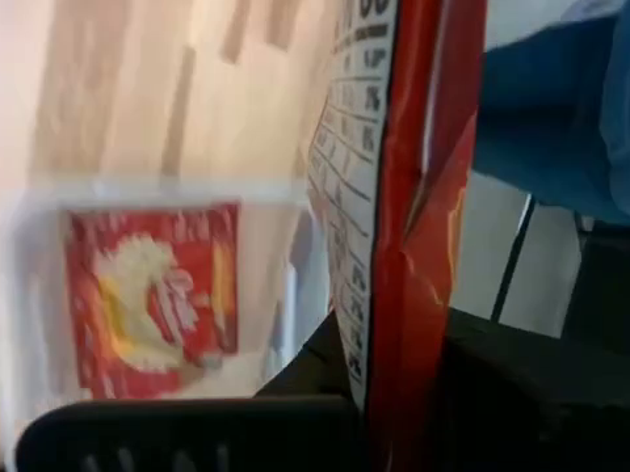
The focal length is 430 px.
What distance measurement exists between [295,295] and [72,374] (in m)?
0.23

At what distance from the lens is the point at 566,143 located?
637mm

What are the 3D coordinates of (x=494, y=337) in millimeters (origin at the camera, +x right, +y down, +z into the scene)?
(27, 15, 62)

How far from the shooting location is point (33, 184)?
1.123 ft

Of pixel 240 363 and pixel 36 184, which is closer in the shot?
pixel 36 184

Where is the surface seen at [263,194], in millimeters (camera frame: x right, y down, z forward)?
(-53, -43, 447)

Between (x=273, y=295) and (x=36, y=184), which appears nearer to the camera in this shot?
(x=36, y=184)

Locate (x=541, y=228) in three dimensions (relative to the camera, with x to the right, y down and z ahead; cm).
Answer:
(93.0, -2.9, 169.8)

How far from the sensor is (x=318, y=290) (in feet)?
1.65

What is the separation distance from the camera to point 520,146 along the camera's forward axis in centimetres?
70.8

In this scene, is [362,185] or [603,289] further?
[603,289]

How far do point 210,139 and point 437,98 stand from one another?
377 mm

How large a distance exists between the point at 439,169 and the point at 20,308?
1.309 ft

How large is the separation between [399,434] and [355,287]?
0.92 inches

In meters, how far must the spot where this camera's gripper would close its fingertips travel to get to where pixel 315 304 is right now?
0.40

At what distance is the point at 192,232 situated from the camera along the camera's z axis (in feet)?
1.22

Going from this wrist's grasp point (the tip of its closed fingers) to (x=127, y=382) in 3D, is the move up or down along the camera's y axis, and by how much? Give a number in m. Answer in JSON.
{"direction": "down", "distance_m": 0.101}

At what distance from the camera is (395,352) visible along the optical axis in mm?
62

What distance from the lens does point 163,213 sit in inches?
14.25

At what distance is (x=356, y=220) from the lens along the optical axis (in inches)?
2.71

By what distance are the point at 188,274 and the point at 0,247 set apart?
0.14m

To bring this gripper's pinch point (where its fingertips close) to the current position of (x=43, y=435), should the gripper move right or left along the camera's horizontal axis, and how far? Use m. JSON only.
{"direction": "left", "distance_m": 0.039}

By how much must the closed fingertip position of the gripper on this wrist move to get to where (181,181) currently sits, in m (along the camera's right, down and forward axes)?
(-0.138, -0.071, 0.293)

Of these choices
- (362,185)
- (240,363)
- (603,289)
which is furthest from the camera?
(603,289)

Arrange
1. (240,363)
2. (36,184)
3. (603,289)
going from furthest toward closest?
(603,289)
(240,363)
(36,184)

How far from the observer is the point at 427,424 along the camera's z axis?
6.3 cm

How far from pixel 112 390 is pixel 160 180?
18.3 centimetres
